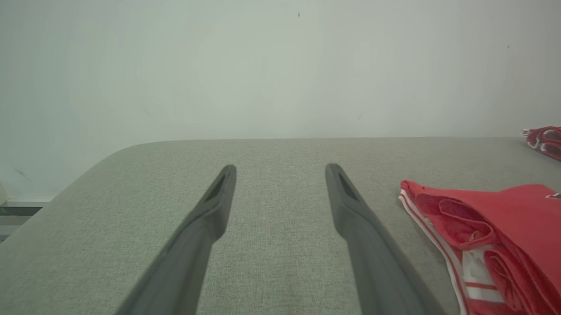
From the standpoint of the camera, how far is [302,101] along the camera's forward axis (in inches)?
24.38

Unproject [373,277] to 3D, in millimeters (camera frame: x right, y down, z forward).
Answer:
(27, 35, 64)

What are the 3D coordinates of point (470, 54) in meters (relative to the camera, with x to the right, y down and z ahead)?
(0.507, -0.276, 0.587)

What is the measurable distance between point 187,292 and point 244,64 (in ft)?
1.911

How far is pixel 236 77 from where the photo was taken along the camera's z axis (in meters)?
0.582

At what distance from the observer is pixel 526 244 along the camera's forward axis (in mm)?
158

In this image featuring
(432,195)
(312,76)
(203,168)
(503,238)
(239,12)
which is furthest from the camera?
(312,76)

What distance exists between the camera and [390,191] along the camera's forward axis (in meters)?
0.302

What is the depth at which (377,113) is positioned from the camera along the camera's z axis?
2.116 ft

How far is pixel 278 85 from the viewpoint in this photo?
1.960 feet

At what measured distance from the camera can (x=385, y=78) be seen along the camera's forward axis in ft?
1.978

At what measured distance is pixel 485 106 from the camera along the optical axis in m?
0.651

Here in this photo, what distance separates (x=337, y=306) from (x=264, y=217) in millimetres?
119

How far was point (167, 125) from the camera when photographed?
0.627 m

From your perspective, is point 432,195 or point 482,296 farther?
point 432,195

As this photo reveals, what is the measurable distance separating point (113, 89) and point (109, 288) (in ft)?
1.853

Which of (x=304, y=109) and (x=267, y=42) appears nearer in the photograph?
(x=267, y=42)

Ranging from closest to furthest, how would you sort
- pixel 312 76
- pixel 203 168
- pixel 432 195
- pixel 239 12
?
pixel 432 195
pixel 203 168
pixel 239 12
pixel 312 76

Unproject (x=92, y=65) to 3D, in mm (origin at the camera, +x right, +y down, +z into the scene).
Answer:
(-475, -235, 549)

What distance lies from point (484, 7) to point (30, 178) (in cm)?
140.1

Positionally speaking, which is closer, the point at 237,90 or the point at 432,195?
the point at 432,195

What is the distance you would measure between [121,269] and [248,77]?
499 millimetres

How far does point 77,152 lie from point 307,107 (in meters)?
0.696
